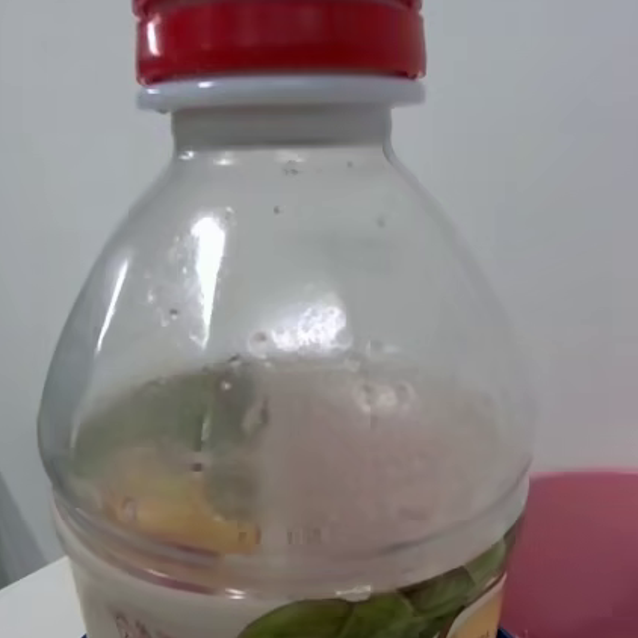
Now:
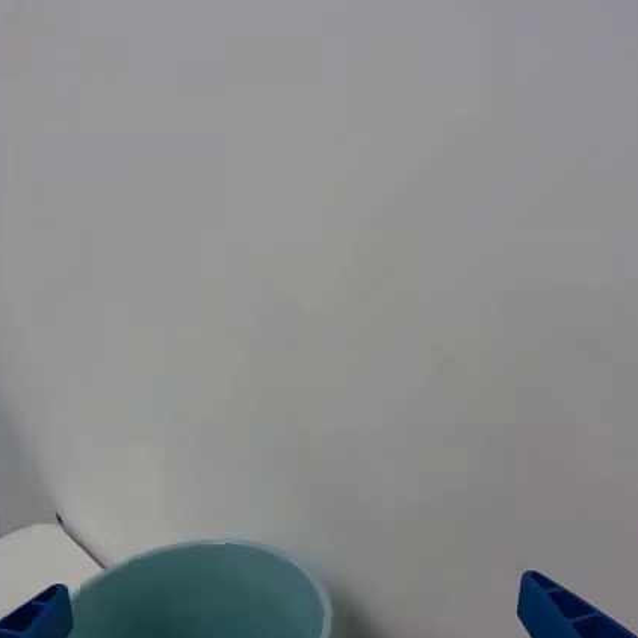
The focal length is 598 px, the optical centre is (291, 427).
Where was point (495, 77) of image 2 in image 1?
[531, 1]
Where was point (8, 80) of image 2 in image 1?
[78, 118]
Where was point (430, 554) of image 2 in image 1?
[520, 391]
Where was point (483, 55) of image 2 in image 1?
out of view
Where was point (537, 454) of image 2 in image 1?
[599, 270]
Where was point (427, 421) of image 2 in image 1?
[505, 277]
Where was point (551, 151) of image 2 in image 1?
[580, 41]
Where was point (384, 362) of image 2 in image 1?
[463, 242]
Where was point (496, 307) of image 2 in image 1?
[552, 167]
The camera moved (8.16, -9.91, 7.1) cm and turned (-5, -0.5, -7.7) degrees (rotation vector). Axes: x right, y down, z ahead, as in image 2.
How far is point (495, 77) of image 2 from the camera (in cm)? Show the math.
Same point in image 1: (531, 1)
Lens distortion: too large to triangulate
Depth by eye ≈ 20.3 cm
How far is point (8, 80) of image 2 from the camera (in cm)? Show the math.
Same point in image 1: (78, 118)
Lens distortion: too large to triangulate
Depth by eye ≈ 52.6 cm
